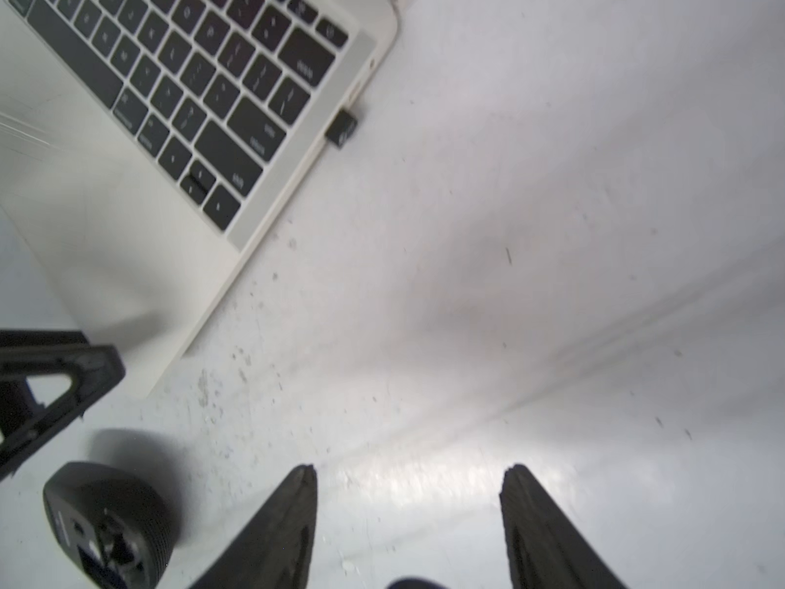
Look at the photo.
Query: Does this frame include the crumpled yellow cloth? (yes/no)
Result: No
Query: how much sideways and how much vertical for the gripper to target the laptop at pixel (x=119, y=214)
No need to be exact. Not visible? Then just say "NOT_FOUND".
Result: 168 millimetres left and 42 millimetres up
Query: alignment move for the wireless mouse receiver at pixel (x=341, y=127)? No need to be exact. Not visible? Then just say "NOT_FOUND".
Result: 32 millimetres left and 84 millimetres up
